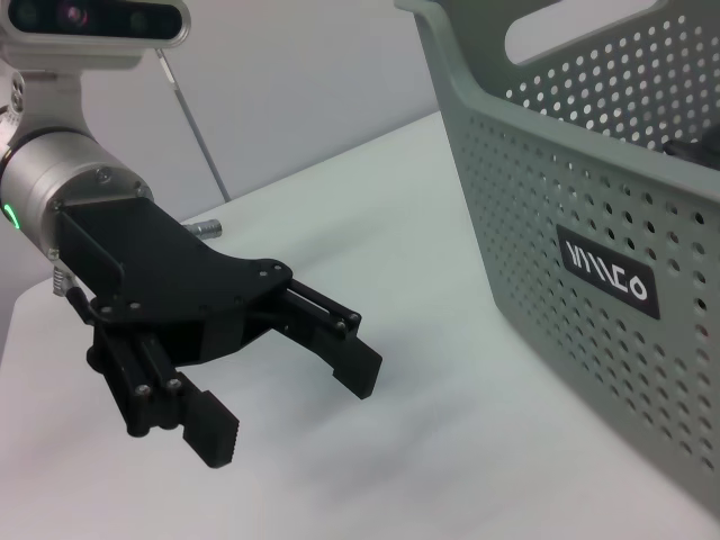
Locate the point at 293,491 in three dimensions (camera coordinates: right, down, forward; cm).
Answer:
(-3.8, 11.1, 35.0)

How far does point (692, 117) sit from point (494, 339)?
199 mm

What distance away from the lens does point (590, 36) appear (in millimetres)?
403

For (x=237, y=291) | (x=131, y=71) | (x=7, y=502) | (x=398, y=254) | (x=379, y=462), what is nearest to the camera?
(x=237, y=291)

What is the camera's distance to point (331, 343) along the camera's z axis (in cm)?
28.7

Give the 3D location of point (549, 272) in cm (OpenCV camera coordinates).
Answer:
(8.2, -0.1, 30.6)

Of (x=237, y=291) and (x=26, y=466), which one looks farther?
(x=26, y=466)

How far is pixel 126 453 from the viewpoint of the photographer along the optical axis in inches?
16.61

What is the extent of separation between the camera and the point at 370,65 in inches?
28.86

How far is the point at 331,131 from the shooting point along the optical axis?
74.8 centimetres

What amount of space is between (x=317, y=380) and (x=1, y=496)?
0.210 m

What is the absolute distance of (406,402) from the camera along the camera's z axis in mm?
379

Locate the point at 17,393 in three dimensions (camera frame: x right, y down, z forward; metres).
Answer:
(-0.270, 0.092, 0.532)

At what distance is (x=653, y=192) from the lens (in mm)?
206

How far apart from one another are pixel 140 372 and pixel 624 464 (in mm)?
207

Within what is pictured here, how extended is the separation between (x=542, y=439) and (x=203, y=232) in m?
0.449

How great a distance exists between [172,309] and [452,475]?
0.156m

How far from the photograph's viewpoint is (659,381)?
0.840 ft

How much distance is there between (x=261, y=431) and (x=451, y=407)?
0.114m

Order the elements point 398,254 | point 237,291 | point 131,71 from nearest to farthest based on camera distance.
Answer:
1. point 237,291
2. point 398,254
3. point 131,71

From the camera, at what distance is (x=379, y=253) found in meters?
0.533

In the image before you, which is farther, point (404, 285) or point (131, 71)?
point (131, 71)

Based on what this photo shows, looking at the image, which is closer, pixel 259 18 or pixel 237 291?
pixel 237 291
